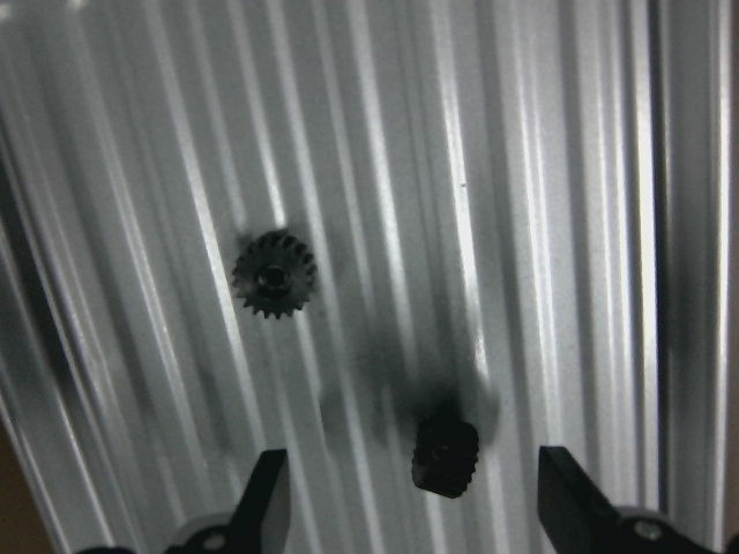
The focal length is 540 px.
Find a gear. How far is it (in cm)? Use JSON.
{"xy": [275, 270], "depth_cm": 13.9}
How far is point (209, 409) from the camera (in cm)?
16.0
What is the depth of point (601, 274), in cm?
15.0
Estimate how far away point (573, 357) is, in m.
0.157
